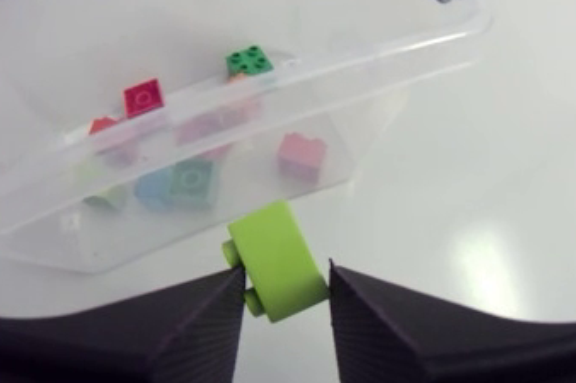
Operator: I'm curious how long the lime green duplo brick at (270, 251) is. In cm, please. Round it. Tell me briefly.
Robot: Somewhere around 3 centimetres.
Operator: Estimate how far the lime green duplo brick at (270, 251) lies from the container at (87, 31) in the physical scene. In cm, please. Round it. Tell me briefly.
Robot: Best guess: 23 centimetres.
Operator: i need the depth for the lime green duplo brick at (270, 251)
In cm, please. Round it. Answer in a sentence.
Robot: The depth is 11 centimetres.
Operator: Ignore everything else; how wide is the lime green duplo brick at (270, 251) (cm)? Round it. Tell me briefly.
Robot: Around 2 centimetres across.
